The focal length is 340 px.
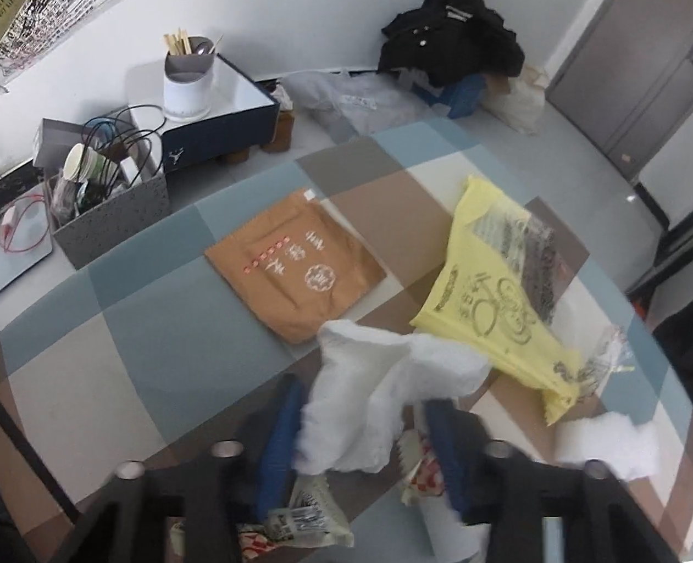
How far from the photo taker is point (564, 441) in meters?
0.13

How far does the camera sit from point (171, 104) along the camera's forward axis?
59.0 centimetres

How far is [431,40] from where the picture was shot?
0.74 metres

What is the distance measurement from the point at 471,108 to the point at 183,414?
138.9 cm

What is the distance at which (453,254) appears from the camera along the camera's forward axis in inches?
6.06

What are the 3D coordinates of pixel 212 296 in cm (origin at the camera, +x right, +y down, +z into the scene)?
(-5.7, 0.6, 13.6)

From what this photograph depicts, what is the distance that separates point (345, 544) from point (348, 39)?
1.17 metres

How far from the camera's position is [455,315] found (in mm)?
134

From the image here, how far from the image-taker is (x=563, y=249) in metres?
0.21

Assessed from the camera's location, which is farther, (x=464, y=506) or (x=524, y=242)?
(x=524, y=242)

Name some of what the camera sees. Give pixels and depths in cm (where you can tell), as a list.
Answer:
- checked tablecloth (137,310): 12.3 cm
- grey bin (109,211): 50.5 cm
- grey door (669,62)

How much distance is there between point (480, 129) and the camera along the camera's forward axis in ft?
3.84

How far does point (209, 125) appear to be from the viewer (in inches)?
20.60

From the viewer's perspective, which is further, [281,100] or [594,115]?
[594,115]

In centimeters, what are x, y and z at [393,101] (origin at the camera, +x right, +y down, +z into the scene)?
(12.6, -50.5, 84.9)

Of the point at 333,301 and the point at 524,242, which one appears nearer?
the point at 333,301

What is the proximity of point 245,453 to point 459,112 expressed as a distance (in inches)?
52.31

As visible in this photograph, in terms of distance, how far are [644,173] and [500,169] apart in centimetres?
222.3
